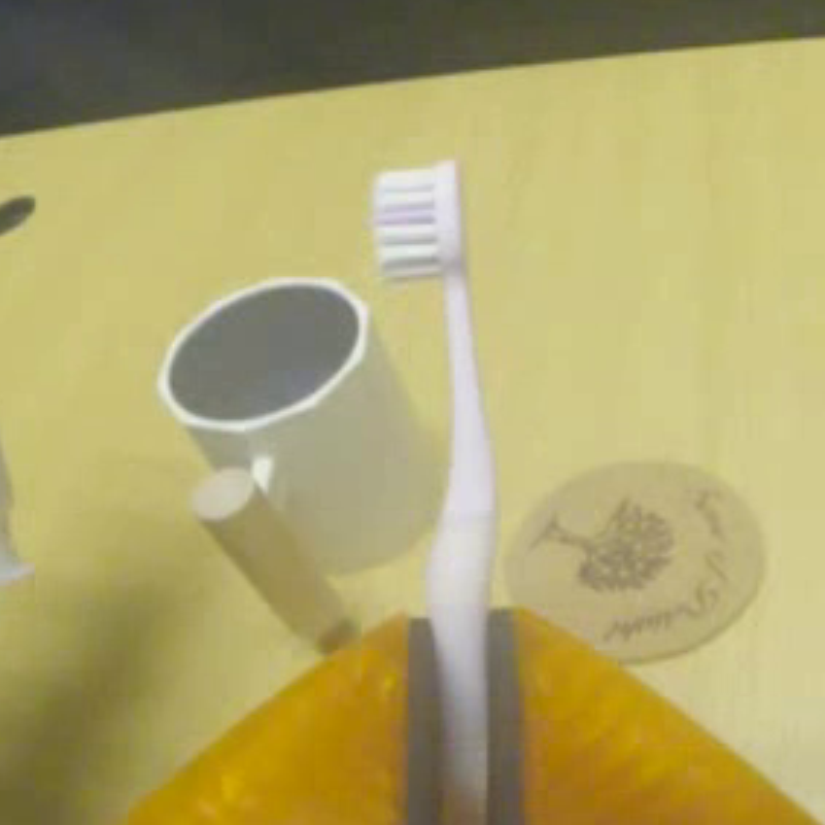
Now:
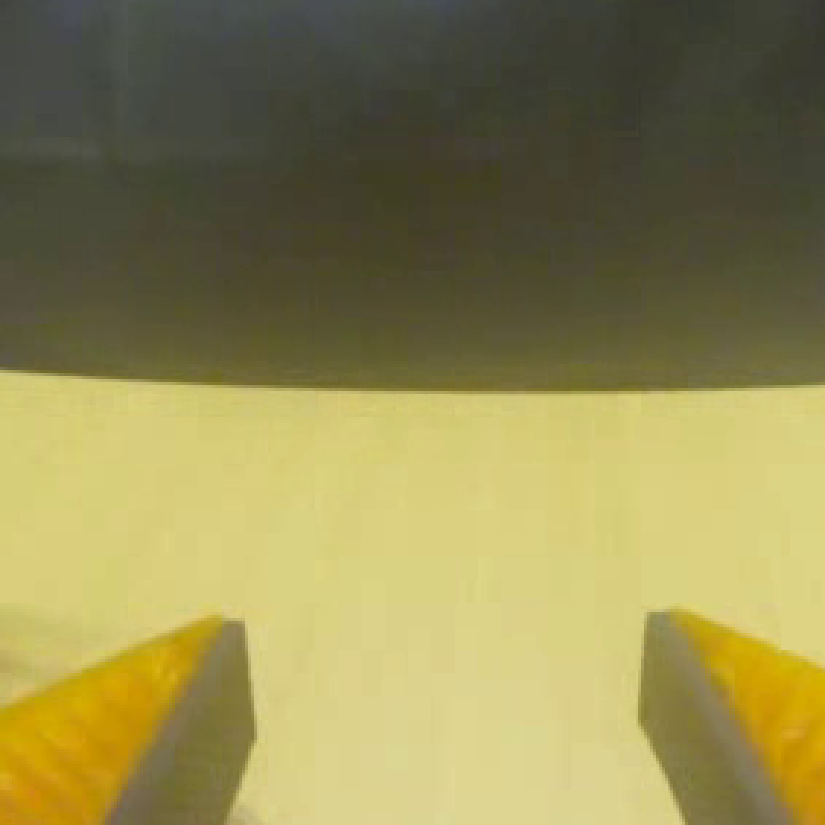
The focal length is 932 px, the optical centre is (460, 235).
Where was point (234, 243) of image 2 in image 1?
out of view
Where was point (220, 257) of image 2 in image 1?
out of view
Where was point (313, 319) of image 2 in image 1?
out of view
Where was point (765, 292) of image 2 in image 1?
out of view
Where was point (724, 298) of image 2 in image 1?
out of view
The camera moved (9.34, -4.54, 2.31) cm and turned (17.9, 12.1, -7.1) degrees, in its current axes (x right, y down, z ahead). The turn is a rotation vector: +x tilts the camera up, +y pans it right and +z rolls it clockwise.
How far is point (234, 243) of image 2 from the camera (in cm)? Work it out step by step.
In image 1: out of view, so can't triangulate
Depth ≈ 63.5 cm
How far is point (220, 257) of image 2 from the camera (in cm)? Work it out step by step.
In image 1: out of view, so can't triangulate
Depth ≈ 64.2 cm
